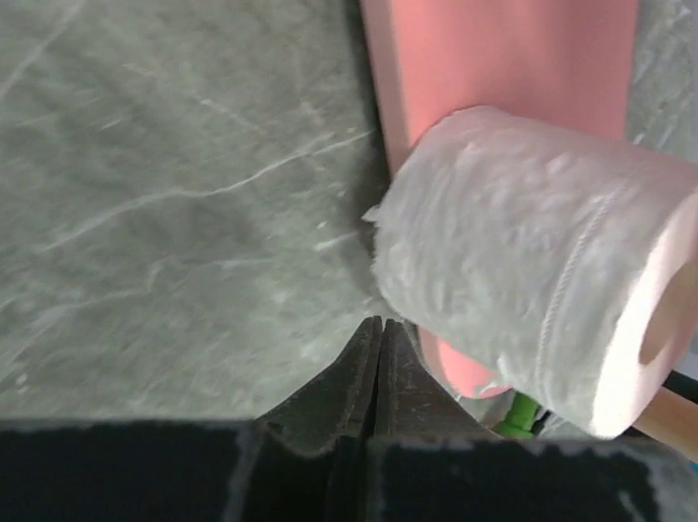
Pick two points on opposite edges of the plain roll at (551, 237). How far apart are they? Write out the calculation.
True span ≈ 9.1 cm
Edges: (480, 364), (607, 140)
Span in pixels = √((607 - 480)² + (364 - 140)²) = 257 px
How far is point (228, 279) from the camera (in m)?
0.211
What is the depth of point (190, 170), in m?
0.184
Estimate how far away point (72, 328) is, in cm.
17.6
